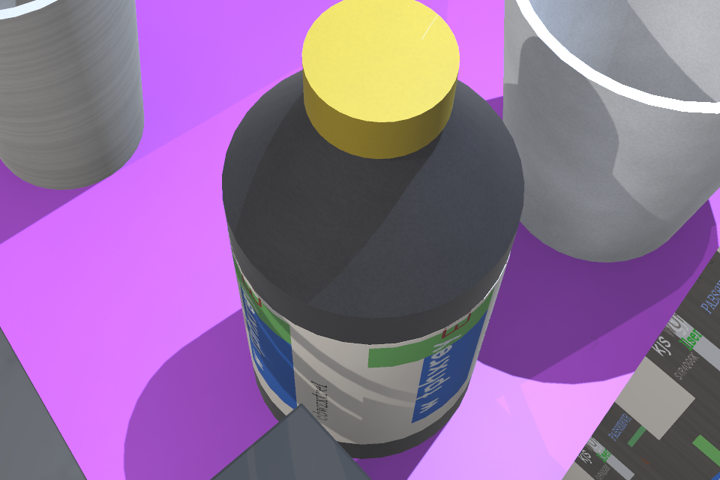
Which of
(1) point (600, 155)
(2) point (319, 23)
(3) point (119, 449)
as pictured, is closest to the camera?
(2) point (319, 23)

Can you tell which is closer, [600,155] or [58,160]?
[600,155]

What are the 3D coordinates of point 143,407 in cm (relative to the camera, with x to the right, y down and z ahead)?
(-6.5, 5.1, 34.0)

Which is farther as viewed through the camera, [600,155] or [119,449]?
[119,449]

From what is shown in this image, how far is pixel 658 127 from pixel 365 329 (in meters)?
0.09

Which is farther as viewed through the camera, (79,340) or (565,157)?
(79,340)

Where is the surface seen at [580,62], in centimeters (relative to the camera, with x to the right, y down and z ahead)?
(5.3, -4.2, 26.9)

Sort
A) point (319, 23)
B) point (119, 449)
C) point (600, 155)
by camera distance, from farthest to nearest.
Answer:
point (119, 449), point (600, 155), point (319, 23)

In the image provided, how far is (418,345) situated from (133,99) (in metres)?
0.15

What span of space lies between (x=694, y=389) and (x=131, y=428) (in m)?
0.17

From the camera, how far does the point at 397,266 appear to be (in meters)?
0.23

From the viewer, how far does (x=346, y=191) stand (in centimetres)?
22.7

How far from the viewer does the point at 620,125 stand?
0.912ft

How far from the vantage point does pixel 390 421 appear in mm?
305

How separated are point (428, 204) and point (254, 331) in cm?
7.7

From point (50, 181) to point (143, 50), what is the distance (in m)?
0.06

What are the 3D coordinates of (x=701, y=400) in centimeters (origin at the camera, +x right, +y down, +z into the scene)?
(7.0, 3.3, 23.2)

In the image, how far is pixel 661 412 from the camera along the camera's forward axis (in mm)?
249

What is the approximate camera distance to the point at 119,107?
13.68 inches

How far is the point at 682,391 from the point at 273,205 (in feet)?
0.31

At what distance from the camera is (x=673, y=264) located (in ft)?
1.20

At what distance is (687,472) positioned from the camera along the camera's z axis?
260mm

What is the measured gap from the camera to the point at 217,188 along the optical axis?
0.38 m
